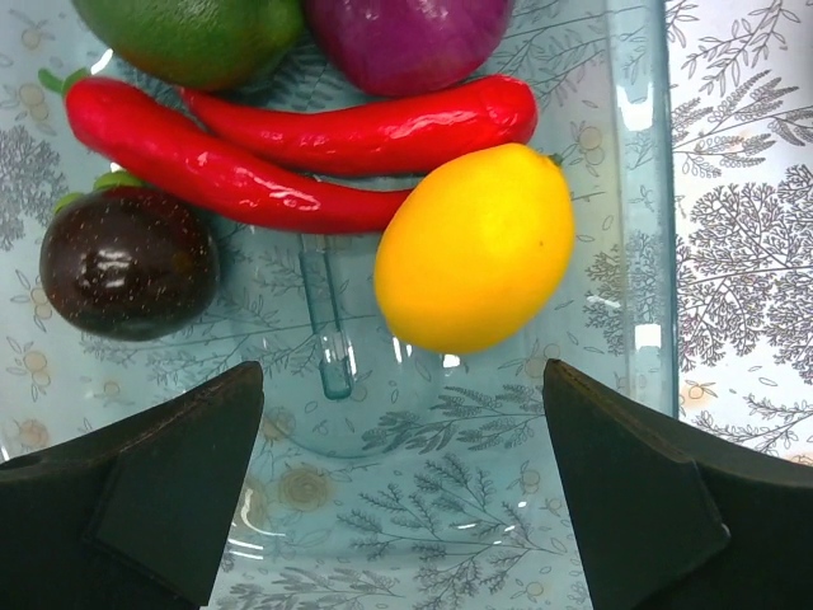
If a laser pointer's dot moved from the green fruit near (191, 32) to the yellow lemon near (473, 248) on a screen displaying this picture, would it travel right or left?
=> Right
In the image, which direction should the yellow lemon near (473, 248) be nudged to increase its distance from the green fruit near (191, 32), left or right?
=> Right
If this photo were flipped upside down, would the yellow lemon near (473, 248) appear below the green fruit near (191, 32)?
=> No
